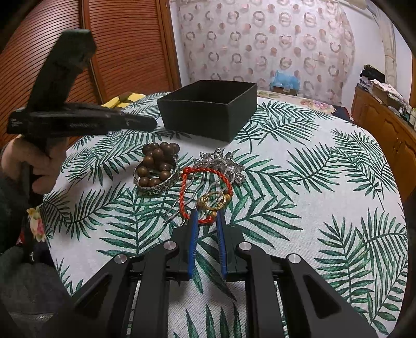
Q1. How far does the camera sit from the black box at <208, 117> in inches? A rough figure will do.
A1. about 8 inches

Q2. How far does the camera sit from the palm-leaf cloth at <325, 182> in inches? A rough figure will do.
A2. about 6 inches

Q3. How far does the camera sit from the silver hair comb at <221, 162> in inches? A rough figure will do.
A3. about 7 inches

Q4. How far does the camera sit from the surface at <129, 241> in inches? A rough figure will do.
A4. about 5 inches

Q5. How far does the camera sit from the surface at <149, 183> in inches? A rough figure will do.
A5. about 6 inches

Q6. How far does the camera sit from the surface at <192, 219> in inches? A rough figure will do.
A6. about 4 inches

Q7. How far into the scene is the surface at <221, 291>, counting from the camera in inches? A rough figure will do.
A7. about 4 inches

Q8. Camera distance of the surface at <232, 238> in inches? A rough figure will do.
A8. about 3 inches

